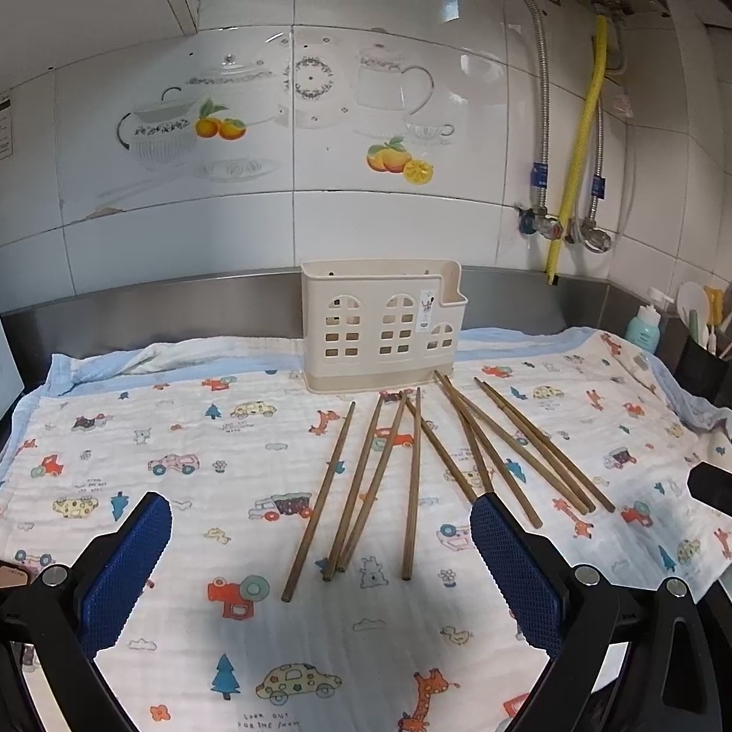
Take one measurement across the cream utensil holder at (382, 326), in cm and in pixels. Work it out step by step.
True span ~ 15.5 cm
Edges: (383, 259), (386, 387)
Span in the image = sqrt((386 - 383)**2 + (387 - 259)**2) = 128 px
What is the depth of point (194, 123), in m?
0.365
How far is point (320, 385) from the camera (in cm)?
43.7
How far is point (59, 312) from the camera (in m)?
0.435
